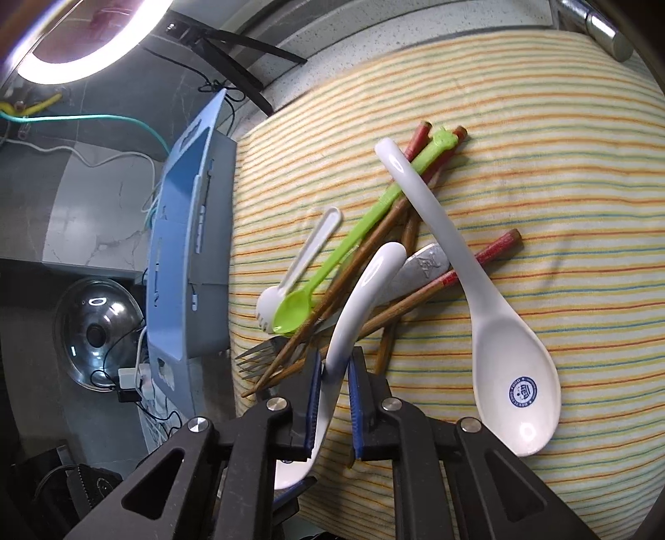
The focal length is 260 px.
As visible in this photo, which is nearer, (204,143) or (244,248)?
(244,248)

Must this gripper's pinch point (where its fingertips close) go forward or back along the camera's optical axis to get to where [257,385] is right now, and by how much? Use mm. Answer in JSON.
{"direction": "forward", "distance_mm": 44}

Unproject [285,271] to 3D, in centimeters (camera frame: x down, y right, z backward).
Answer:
(-1.3, -3.6, -19.2)

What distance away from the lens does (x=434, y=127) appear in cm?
12.7

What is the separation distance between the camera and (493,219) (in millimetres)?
107

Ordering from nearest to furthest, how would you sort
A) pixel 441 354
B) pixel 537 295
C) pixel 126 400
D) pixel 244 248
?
pixel 537 295 < pixel 441 354 < pixel 244 248 < pixel 126 400

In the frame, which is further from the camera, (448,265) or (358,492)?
(358,492)

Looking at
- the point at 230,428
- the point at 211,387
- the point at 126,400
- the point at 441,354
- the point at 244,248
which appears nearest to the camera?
the point at 230,428

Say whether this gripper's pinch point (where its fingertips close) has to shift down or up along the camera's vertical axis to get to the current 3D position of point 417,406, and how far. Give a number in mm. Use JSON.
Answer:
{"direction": "down", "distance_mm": 27}

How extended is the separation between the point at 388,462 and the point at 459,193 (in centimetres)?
15.8

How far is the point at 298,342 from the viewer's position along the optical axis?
0.530ft

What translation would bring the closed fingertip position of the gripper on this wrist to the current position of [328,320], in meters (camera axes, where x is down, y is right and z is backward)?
(-0.017, -0.005, -0.026)

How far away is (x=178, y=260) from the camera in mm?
338

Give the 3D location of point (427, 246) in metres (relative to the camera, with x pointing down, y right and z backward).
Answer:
(-0.021, 0.046, -0.121)

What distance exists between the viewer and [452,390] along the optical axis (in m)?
0.114

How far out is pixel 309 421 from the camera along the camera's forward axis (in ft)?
0.249

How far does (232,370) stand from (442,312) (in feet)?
0.640

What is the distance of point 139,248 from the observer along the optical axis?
0.460 meters

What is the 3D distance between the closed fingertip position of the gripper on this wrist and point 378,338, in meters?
0.029

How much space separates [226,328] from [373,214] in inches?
7.40

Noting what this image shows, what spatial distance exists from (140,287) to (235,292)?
1.780ft

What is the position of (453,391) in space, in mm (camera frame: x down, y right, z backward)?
(53, 61, -113)

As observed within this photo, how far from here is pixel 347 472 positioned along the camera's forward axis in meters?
0.141

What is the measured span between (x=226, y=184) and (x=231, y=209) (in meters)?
0.029

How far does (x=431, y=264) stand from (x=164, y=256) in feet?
1.188

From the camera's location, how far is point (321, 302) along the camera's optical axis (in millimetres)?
152

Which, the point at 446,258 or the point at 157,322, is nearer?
the point at 446,258
